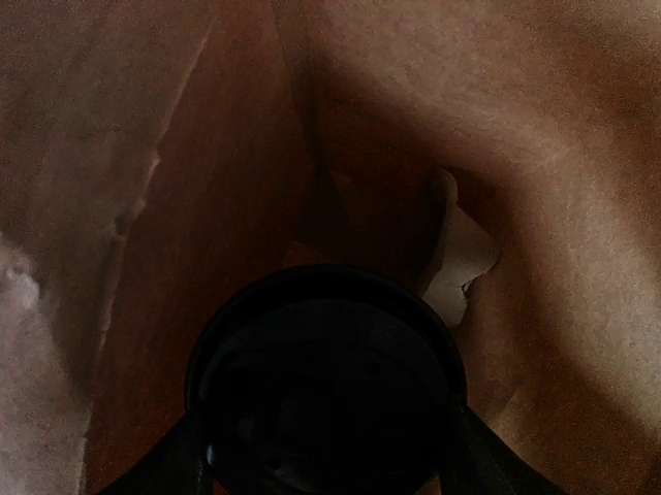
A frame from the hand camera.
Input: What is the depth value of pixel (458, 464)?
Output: 7.0 cm
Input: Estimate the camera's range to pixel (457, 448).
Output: 7.1 cm
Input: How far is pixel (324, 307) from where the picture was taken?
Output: 9.3 cm
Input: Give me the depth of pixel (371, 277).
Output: 10.0 cm
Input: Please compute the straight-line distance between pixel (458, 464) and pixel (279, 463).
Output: 4.7 cm
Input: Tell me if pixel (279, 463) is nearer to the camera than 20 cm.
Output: Yep
